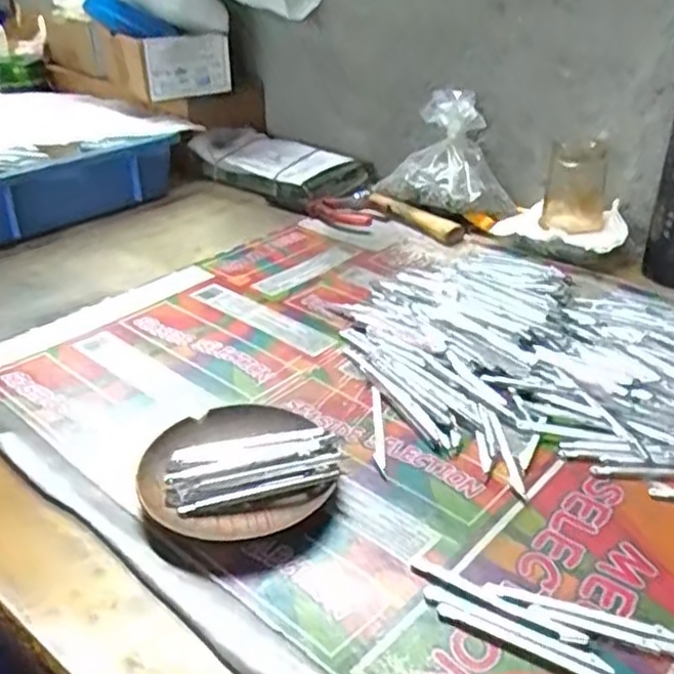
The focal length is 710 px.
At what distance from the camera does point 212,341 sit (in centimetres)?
56.3

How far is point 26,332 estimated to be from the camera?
0.577m

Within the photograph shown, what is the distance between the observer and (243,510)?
0.398 m

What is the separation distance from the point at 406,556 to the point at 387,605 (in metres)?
0.033

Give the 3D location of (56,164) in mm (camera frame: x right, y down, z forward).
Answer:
(-279, -172, 711)

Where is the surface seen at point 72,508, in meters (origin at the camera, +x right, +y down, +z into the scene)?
(-0.153, 0.099, 0.412)

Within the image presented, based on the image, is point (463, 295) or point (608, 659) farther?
point (463, 295)

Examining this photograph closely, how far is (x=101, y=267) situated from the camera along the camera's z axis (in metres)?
0.679

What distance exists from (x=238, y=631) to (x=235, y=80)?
0.700 meters

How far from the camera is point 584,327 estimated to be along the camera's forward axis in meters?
0.534

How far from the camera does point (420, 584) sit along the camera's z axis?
362mm

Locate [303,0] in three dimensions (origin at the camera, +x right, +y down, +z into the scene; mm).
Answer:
(-35, -353, 750)

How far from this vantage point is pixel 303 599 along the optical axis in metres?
0.352

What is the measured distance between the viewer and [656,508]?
0.406 metres

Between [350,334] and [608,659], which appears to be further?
[350,334]

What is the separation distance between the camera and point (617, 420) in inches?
18.17

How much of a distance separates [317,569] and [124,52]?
725mm

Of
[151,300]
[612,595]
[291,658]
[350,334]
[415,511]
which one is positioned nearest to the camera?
[291,658]

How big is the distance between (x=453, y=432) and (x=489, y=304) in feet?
0.453

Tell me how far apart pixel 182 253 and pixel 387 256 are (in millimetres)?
201

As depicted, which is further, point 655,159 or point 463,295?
point 655,159

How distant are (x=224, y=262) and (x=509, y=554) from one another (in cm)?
40.9

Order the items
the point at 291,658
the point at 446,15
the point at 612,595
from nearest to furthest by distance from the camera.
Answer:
the point at 291,658 → the point at 612,595 → the point at 446,15
